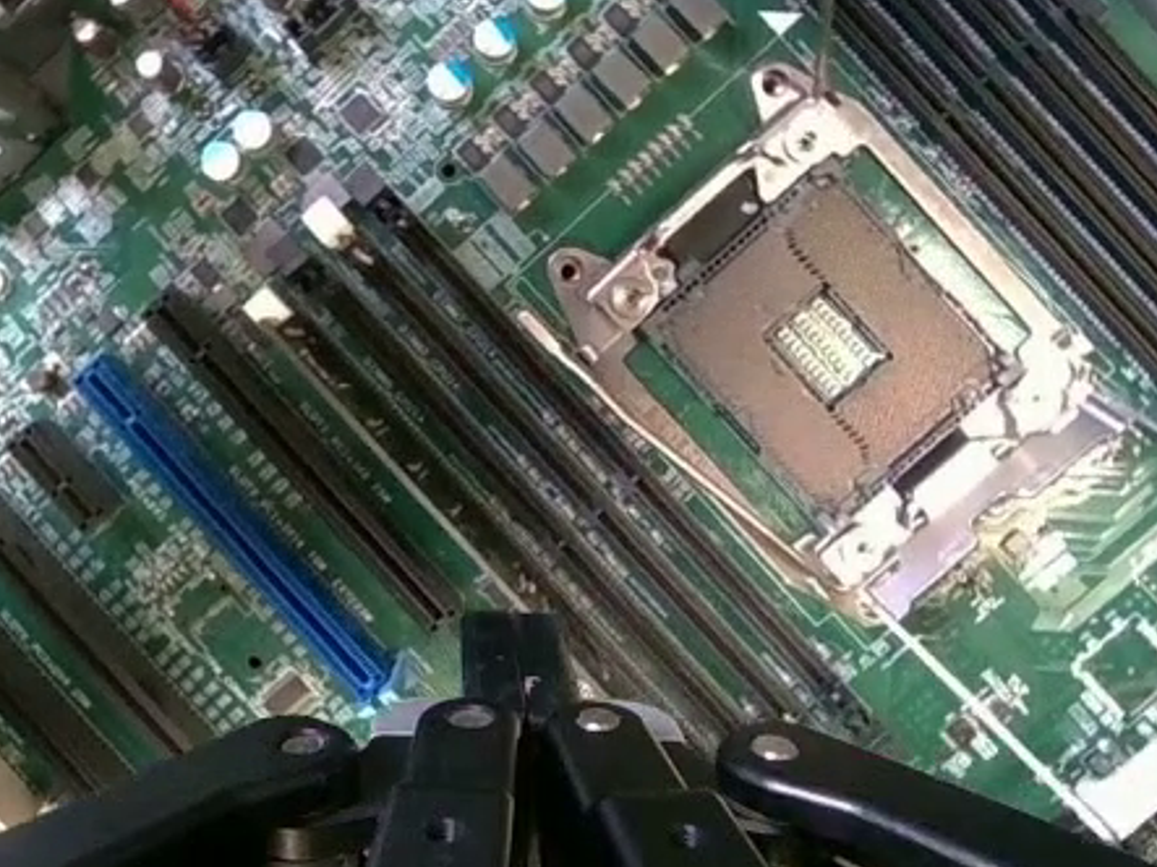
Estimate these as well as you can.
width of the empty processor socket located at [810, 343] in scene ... 57 millimetres
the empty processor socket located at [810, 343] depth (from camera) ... 212 millimetres
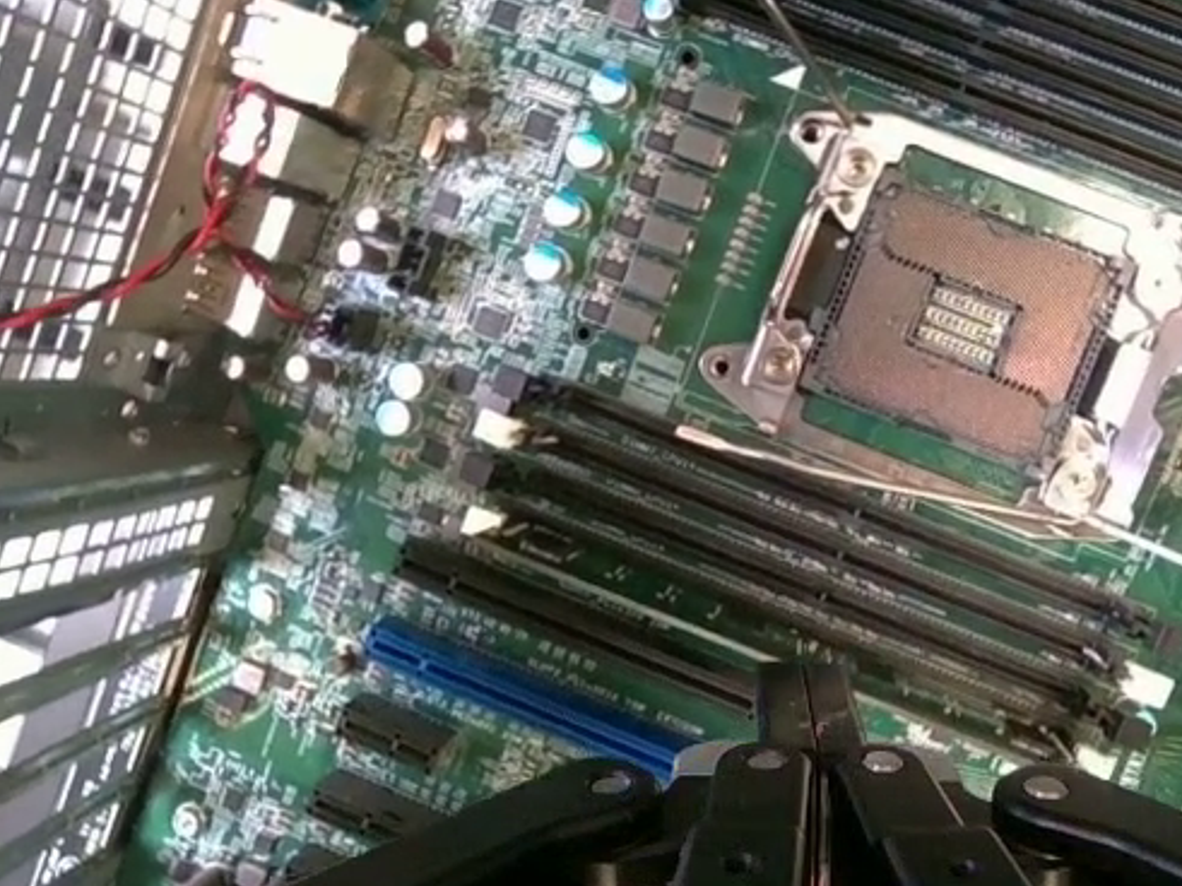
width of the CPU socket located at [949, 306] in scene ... 58 millimetres
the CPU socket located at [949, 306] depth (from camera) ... 211 millimetres
